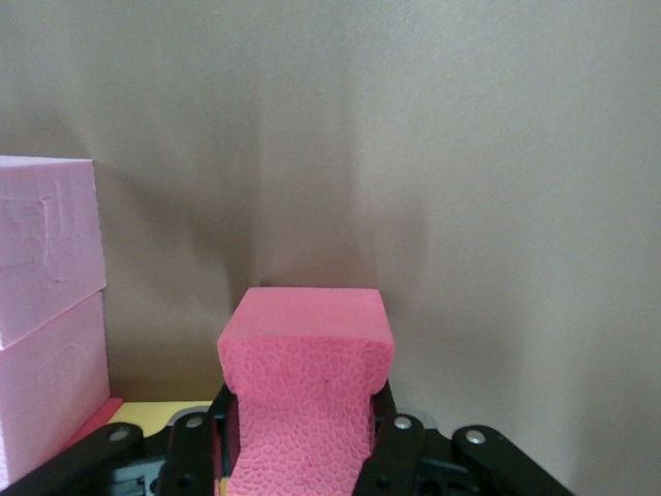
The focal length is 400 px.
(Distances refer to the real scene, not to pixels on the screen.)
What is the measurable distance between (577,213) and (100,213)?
21.2 cm

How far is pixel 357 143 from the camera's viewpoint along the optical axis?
0.169m

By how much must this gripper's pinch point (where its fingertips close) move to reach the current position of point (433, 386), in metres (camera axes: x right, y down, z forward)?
(0.060, 0.005, 0.034)

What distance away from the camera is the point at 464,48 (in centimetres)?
15.8

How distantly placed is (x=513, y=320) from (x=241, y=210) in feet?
0.447

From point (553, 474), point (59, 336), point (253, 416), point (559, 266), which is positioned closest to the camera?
point (253, 416)

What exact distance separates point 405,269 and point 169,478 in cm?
12.6

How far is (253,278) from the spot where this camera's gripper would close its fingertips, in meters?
0.061

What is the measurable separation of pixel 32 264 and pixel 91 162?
5.3 cm

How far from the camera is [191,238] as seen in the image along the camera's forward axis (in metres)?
0.181

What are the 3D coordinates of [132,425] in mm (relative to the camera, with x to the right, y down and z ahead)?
(-57, 49, 113)

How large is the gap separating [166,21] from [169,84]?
24 mm

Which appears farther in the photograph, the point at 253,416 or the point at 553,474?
the point at 553,474

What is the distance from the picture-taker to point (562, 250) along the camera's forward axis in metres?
0.179

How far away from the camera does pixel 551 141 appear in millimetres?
167

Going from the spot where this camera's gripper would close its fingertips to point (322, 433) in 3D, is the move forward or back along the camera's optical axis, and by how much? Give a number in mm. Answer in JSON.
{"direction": "back", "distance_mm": 29}

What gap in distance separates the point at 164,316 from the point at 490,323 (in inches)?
6.11

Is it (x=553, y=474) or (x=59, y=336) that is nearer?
(x=59, y=336)

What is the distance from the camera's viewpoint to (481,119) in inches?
6.50

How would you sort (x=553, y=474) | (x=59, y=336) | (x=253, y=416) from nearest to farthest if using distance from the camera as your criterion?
1. (x=253, y=416)
2. (x=59, y=336)
3. (x=553, y=474)

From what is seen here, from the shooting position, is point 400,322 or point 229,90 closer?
point 229,90

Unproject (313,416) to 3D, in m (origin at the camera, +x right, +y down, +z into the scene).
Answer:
(-0.007, 0.055, 0.134)

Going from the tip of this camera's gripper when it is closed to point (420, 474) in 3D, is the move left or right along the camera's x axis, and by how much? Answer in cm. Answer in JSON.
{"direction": "right", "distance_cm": 3.3}

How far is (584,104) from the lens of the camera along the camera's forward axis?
163mm

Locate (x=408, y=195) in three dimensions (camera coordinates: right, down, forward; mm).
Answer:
(32, -25, 174)

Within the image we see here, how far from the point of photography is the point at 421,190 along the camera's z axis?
173 mm

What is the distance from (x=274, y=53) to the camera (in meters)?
0.161
